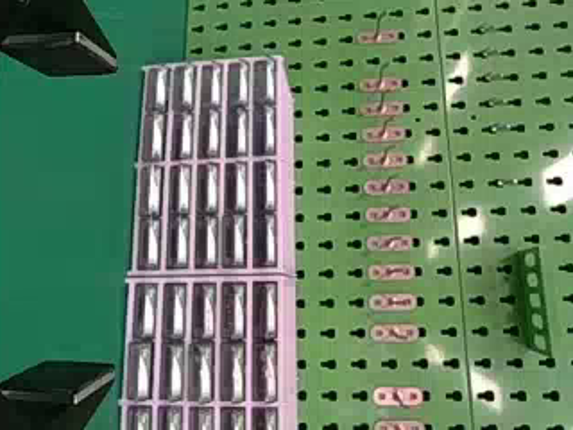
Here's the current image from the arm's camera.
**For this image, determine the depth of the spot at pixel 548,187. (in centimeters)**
63.9 cm.

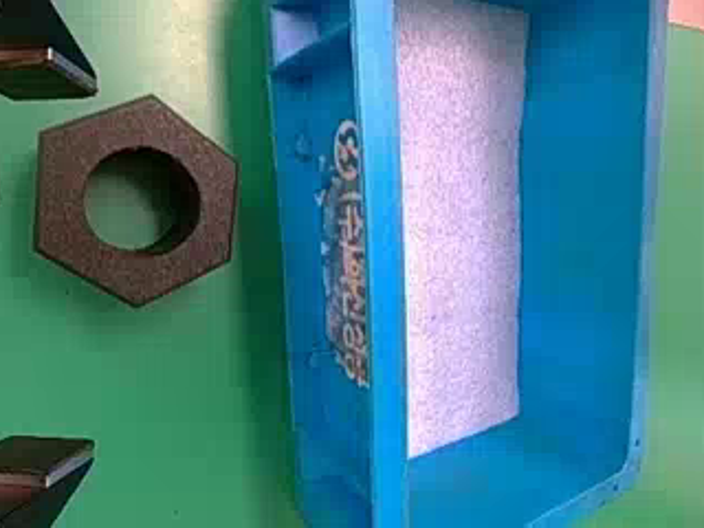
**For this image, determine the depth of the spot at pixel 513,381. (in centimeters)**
41.8 cm.

